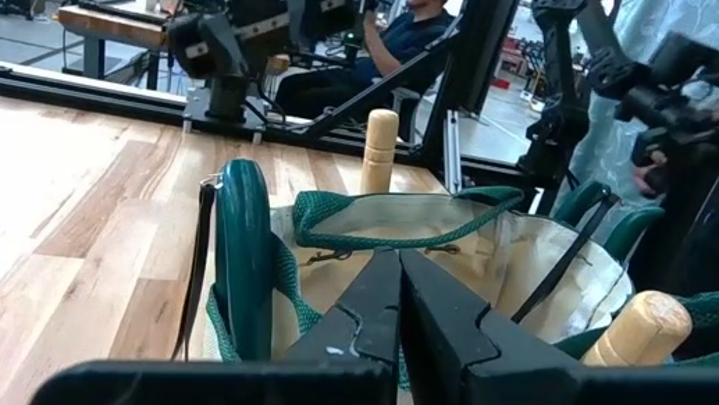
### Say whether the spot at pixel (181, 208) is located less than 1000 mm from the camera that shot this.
Yes

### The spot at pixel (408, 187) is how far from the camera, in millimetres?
762

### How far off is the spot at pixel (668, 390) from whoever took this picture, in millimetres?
35

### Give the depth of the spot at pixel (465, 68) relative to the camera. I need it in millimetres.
805

